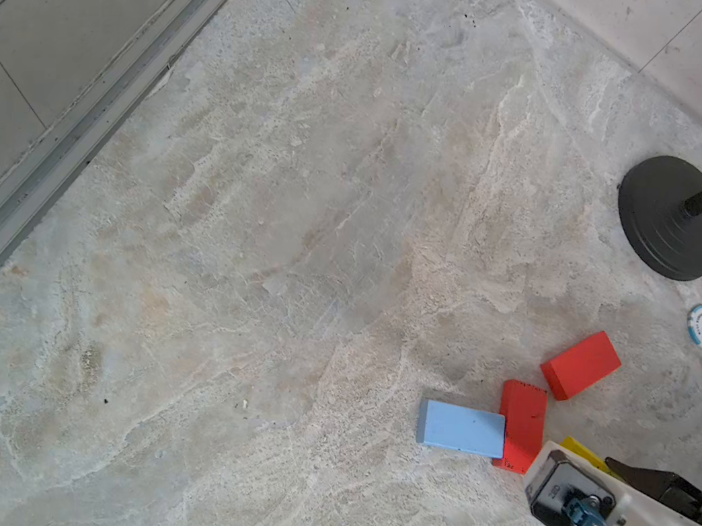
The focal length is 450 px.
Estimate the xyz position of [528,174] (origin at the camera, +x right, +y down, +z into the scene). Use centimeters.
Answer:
(15.3, -6.9, 38.5)

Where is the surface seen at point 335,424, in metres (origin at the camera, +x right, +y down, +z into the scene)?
(-0.010, 0.102, 0.292)

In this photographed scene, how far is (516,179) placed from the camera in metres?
0.380

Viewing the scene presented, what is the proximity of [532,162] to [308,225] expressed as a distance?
0.669 feet

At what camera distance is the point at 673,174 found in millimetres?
405

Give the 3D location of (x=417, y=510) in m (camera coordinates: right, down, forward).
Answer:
(0.045, 0.155, 0.282)

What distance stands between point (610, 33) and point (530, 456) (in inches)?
15.88

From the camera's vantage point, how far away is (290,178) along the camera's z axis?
34.3 cm

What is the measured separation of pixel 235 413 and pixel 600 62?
0.448 meters

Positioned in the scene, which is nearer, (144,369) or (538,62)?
(144,369)

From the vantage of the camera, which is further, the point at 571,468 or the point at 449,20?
the point at 449,20

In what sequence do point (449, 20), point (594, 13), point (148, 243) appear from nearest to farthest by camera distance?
point (148, 243)
point (449, 20)
point (594, 13)

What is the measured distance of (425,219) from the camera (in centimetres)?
35.3

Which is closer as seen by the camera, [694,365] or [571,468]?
[571,468]

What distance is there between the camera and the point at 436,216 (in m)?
0.355

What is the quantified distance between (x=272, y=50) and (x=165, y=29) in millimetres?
82

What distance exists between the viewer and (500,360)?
0.328m

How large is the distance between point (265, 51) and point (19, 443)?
11.80 inches

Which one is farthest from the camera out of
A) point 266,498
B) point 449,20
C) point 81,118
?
point 449,20

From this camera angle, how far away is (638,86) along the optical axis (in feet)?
1.455

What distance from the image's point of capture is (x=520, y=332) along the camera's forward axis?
338mm

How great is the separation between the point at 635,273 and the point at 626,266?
0.40 inches

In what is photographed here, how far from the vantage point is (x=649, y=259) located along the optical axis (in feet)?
1.233
